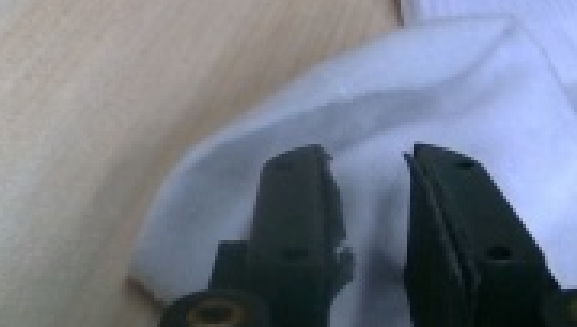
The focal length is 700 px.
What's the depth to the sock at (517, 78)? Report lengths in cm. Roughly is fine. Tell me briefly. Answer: Approximately 13cm.
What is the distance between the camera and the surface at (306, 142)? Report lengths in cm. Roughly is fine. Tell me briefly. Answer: 10cm.
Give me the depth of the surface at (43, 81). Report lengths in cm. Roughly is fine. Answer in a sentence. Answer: That's 11cm.
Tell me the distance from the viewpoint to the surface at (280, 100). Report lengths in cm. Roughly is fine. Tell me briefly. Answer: Estimated at 12cm.
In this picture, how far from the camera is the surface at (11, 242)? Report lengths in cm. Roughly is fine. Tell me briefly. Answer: About 10cm from the camera.
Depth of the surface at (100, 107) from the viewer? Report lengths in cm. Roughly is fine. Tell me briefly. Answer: Estimated at 11cm.
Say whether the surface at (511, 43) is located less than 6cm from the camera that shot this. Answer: Nope.
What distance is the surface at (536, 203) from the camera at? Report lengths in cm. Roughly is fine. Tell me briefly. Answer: 11cm or so.
